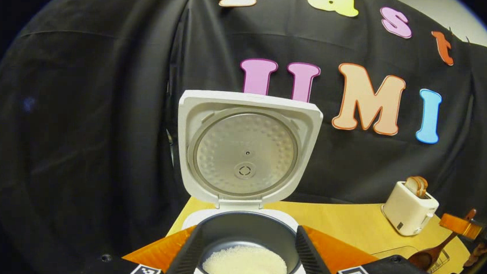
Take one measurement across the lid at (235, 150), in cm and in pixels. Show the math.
True size ~ 21.9 cm
Edge pixels: (179, 145), (309, 157)
Apparent size = sqrt((309 - 179)**2 + (157 - 145)**2) = 131 px
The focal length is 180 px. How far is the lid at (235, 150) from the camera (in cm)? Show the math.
Depth = focal length * true size / apparent size = 180 * 21.9 / 131 = 30.1 cm
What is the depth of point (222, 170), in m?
0.316
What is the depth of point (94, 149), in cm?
38.2
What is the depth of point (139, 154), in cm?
57.2
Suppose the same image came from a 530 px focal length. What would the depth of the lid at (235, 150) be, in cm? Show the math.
Depth = focal length * true size / apparent size = 530 * 21.9 / 131 = 88.6 cm
